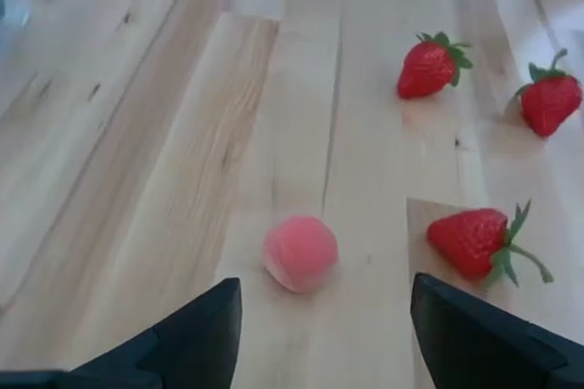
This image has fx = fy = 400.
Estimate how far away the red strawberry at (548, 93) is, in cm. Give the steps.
Actual size ~ 3.8 cm
Edges: (536, 66), (562, 122)
Size in pixels = sqrt((562 - 536)**2 + (122 - 66)**2) = 62 px
Distance from the camera = focal length * actual size / size in pixels = 400 * 3.8 / 62 = 24.5 cm
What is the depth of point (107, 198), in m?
0.19
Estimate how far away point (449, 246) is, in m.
0.18
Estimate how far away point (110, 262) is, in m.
0.17
